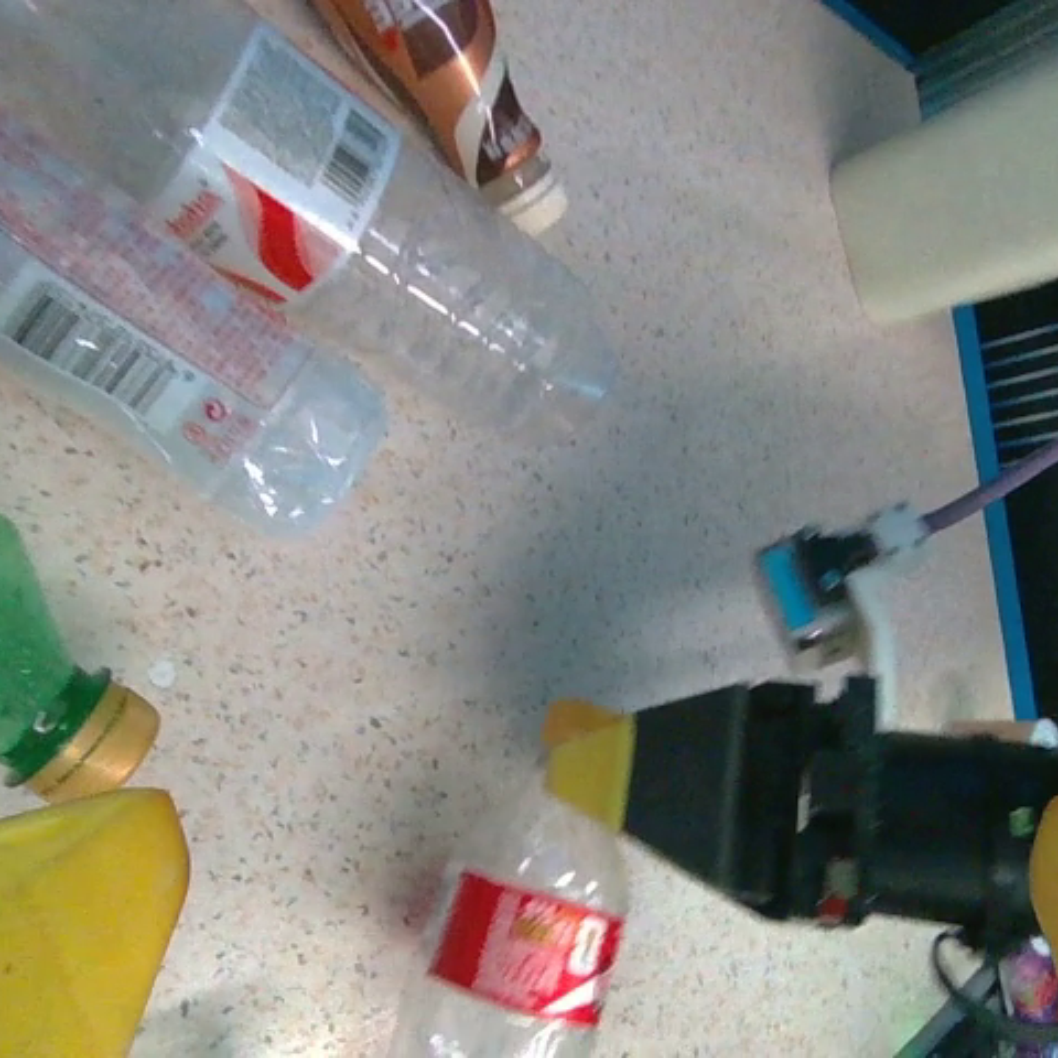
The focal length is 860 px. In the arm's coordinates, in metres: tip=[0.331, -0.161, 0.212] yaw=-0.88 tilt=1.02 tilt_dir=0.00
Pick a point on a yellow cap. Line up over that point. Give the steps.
Yellow cap: pixel (104, 750)
Spot straight below the gripper: (73, 776)
Gap right in the image ≈ -0.006 m, after correcting for the viewing angle (in raw pixels, the point is right of the landing spot)
Gap up in the image ≈ 0.008 m
Image right, in the arm's axes = (cos(yaw), sin(yaw)) = (cos(-0.88), sin(-0.88)) = (0.637, -0.771)
Image up, in the arm's axes = (-sin(yaw), cos(yaw)) = (0.771, 0.637)
Move = gap right · image right + gap up · image up = -0.006 · (0.637, -0.771) + 0.008 · (0.771, 0.637) = (0.002, 0.010) m
Target = tip + move = (0.331, -0.161) + (0.002, 0.010) = (0.333, -0.151) m
Distance to move = √(0.002² + 0.010²) = 0.010 m
Already lined up (within 0.02 m)? 0.010 < 0.02, so yes
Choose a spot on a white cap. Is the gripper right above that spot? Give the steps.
White cap: pixel (541, 203)
Spot straight below the gripper: (73, 776)
Gap right in the image ≈ 0.127 m
Gap up in the image ≈ 0.222 m
Image right, in the arm's axes = (cos(yaw), sin(yaw)) = (cos(-0.88), sin(-0.88)) = (0.637, -0.771)
Image up, in the arm's axes = (-sin(yaw), cos(yaw)) = (0.771, 0.637)
Move = gap right · image right + gap up · image up = 0.127 · (0.637, -0.771) + 0.222 · (0.771, 0.637) = (0.252, 0.043) m
Target = tip + move = (0.331, -0.161) + (0.252, 0.043) = (0.583, -0.118) m
Distance to move = √(0.252² + 0.043²) = 0.256 m
Lined up (within 0.02 m)? 0.256 ≥ 0.02, so no
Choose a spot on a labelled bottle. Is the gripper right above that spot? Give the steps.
Labelled bottle: pixel (31, 263)
Spot straight below the gripper: (73, 776)
Gap right in the image ≈ -0.039 m
Gap up in the image ≈ 0.116 m
Image right, in the arm's axes = (cos(yaw), sin(yaw)) = (cos(-0.88), sin(-0.88)) = (0.637, -0.771)
Image up, in the arm's axes = (-sin(yaw), cos(yaw)) = (0.771, 0.637)
Move = gap right · image right + gap up · image up = -0.039 · (0.637, -0.771) + 0.116 · (0.771, 0.637) = (0.065, 0.104) m
Target = tip + move = (0.331, -0.161) + (0.065, 0.104) = (0.396, -0.057) m
Distance to move = √(0.065² + 0.104²) = 0.123 m
Lined up (within 0.02 m)? 0.123 ≥ 0.02, so no
